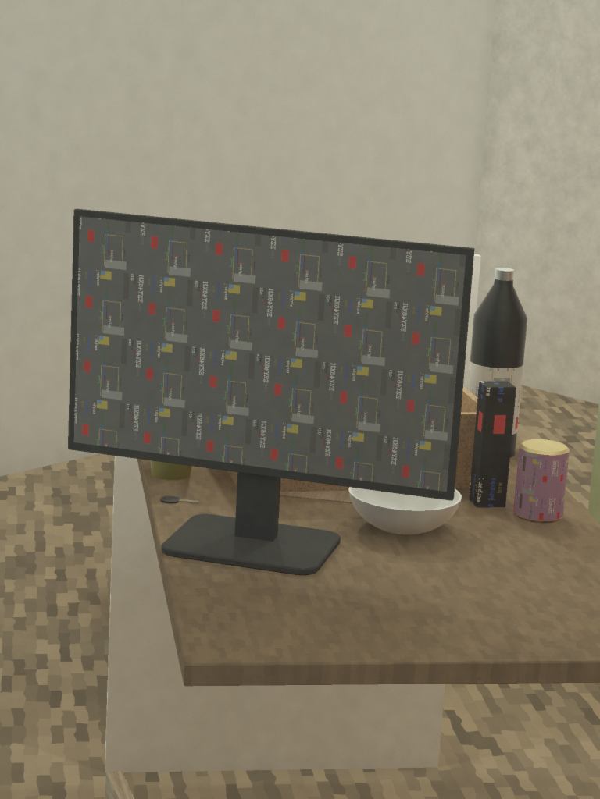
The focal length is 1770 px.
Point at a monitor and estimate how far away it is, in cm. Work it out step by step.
Location: (268, 367)
Endpoints: (70, 380), (460, 418)
Apparent size = √((460 - 70)² + (418 - 380)²) = 392 px
Actual size ≈ 54.6 cm
Depth = focal length × actual size / apparent size = 1770 × 54.6 / 392 = 246.5 cm
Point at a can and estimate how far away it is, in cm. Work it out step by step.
Location: (541, 481)
Endpoints: (537, 522), (545, 439)
Apparent size = √((545 - 537)² + (522 - 439)²) = 83 px
Actual size ≈ 12.5 cm
Depth = focal length × actual size / apparent size = 1770 × 12.5 / 83 = 266.6 cm
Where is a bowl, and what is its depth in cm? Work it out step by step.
Location: (403, 518)
Endpoints: (357, 510), (455, 512)
Apparent size = √((455 - 357)² + (512 - 510)²) = 98 px
Actual size ≈ 13.8 cm
Depth = focal length × actual size / apparent size = 1770 × 13.8 / 98 = 249.2 cm
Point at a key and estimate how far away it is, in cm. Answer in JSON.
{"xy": [176, 500], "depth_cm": 260.7}
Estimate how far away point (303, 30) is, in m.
5.96
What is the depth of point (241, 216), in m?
5.93
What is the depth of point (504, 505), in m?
2.67
